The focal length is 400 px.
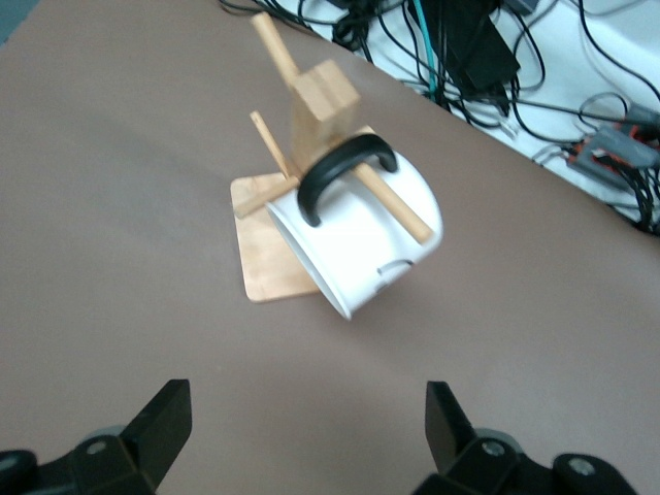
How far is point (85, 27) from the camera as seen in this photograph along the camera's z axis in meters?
0.539

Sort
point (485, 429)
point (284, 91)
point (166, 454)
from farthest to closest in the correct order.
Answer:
point (284, 91), point (485, 429), point (166, 454)

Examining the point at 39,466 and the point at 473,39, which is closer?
the point at 39,466

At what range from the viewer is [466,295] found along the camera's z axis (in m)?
0.537

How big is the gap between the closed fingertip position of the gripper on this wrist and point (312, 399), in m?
0.351

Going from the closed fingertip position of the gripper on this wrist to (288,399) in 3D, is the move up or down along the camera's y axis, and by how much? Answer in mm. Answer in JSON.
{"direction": "down", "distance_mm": 119}

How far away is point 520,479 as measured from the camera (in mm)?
98

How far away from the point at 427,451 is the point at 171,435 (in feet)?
1.460

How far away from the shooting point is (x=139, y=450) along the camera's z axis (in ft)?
0.375

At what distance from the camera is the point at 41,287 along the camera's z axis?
47.9 centimetres

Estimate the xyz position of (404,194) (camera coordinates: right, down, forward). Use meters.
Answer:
(0.043, -0.034, 0.239)

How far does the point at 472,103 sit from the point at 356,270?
46.7 centimetres

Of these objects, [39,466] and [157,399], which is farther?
[157,399]

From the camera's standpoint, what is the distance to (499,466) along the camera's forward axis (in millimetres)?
97

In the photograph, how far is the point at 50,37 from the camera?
20.92 inches

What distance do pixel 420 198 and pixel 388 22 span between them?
0.469 metres

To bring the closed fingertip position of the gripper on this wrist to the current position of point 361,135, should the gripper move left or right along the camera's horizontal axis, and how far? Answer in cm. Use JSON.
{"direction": "right", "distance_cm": 2.5}

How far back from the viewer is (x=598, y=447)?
52.4cm

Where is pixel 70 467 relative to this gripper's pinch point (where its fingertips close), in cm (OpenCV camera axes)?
(-5.5, -0.9, -6.6)

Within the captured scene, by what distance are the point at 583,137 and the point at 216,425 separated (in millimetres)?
658

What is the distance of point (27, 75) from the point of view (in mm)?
519

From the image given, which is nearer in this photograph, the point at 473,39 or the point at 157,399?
the point at 157,399

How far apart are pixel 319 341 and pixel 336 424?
0.336 feet

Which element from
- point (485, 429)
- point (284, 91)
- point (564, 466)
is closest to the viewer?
point (564, 466)

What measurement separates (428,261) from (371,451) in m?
0.251

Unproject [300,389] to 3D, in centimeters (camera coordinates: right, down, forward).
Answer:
(-4.0, 17.0, 49.4)

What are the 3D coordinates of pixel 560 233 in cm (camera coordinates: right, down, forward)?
(32.5, -2.6, 56.8)
